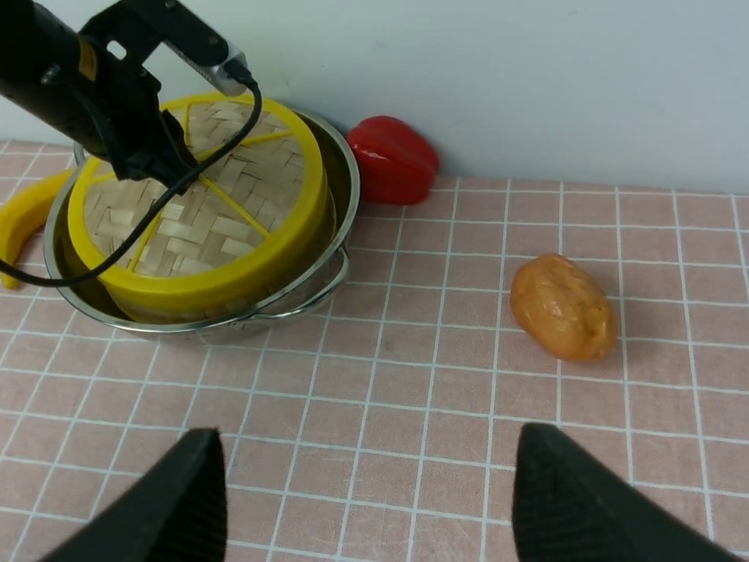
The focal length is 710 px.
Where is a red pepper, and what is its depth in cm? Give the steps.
Pixel: (395, 153)
Edges: (385, 116), (406, 205)
Size in pixels = sqrt((406 - 385)^2 + (205 - 116)^2) = 91 px
Actual size ≈ 8.5 cm
Distance from the camera = focal length * actual size / size in pixels = 710 * 8.5 / 91 = 66.3 cm
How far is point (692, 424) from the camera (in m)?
0.51
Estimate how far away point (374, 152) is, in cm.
64.1
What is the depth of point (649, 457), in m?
0.50
